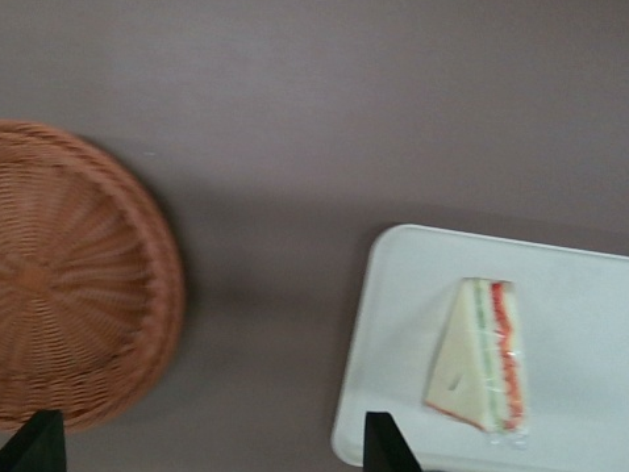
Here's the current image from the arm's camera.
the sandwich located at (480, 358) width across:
87 mm
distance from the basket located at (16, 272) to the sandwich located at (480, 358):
442 mm
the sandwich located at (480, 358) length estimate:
137 mm
